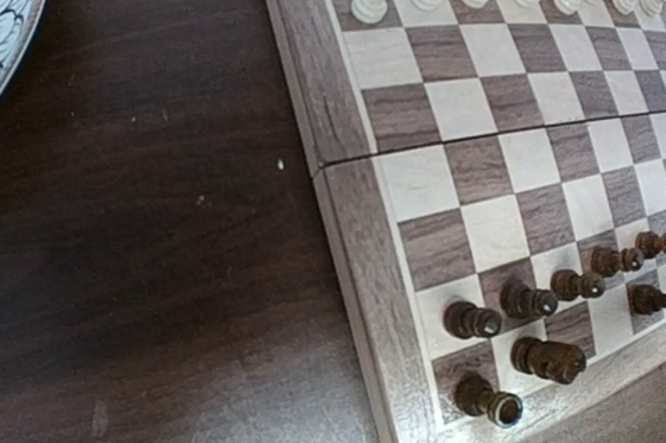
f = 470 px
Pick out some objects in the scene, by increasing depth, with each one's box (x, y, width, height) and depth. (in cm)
- dark brown chess piece: [511, 337, 76, 47]; 16.4 cm
- dark brown chess piece: [443, 301, 60, 39]; 17.6 cm
- dark brown chess piece: [454, 373, 68, 55]; 18.2 cm
- dark brown chess piece: [550, 270, 56, 32]; 19.4 cm
- dark brown chess piece: [591, 248, 54, 29]; 20.0 cm

